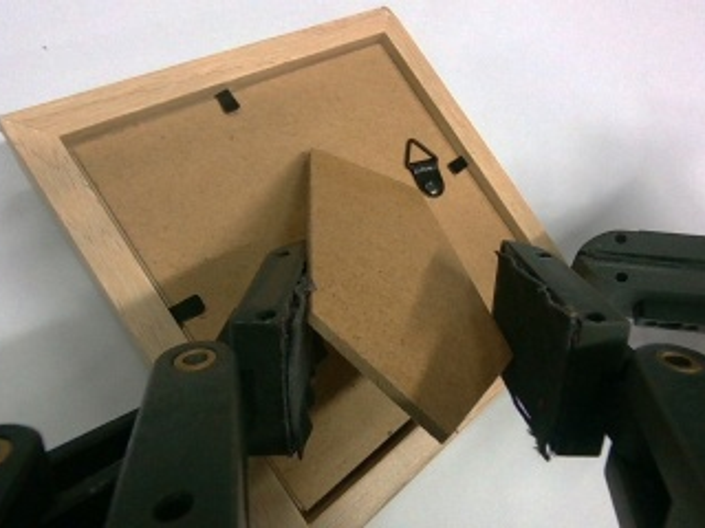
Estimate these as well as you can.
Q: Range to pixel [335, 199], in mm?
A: 108mm
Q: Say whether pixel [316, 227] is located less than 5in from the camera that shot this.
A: Yes
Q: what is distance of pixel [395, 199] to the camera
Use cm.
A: 12.2cm
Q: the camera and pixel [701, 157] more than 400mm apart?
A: No
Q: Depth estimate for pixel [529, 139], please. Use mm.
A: 212mm
